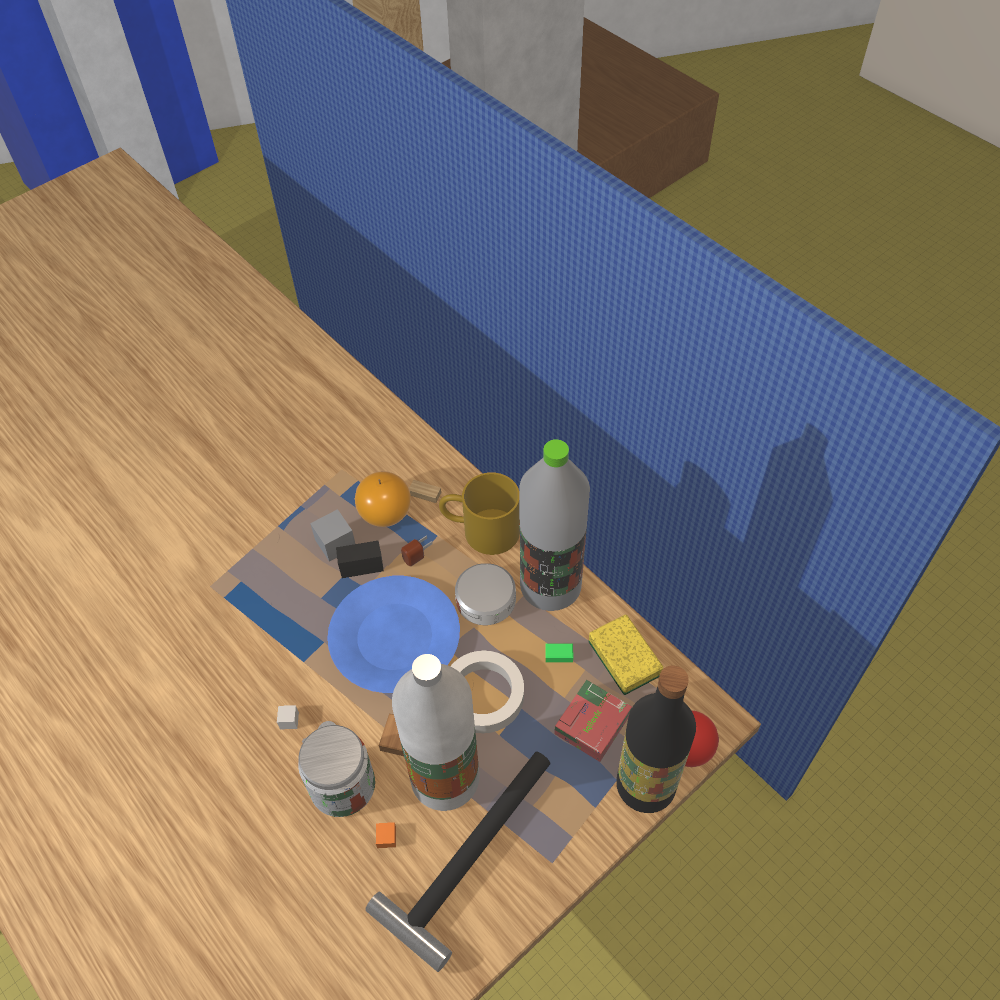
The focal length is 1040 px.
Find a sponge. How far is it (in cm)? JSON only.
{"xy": [625, 654], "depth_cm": 139.9}
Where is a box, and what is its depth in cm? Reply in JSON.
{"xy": [593, 720], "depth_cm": 134.4}
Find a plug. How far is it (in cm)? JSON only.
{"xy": [414, 551], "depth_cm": 149.2}
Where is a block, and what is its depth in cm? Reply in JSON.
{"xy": [385, 835], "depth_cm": 127.4}
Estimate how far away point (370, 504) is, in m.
1.504
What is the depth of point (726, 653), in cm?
200.9
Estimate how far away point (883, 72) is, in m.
3.587
